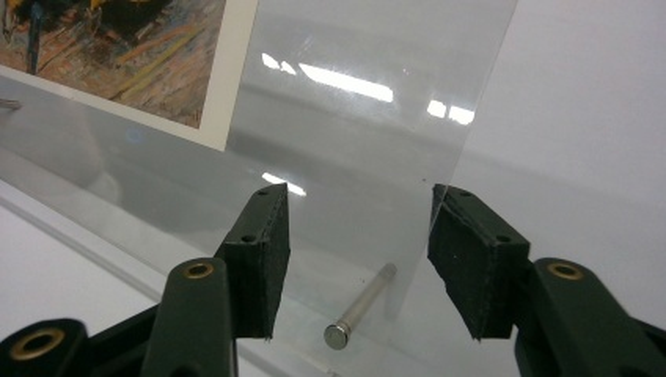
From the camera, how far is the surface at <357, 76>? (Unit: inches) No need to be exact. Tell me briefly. The surface at <357, 76> sits 10 inches from the camera.
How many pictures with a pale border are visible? Just one
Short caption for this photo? Robot gripper near a clear panel
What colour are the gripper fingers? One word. Black
